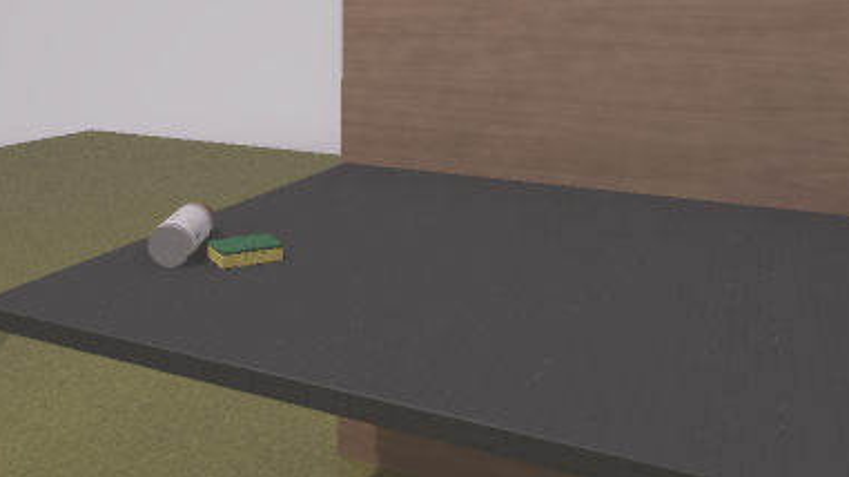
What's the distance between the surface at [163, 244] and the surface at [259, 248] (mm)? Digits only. 132
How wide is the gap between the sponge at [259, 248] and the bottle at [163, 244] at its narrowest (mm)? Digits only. 13
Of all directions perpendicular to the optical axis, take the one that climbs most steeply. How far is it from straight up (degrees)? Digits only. 16
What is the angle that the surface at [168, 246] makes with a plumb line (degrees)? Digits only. 0
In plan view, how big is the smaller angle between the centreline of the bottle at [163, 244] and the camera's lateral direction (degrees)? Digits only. 90
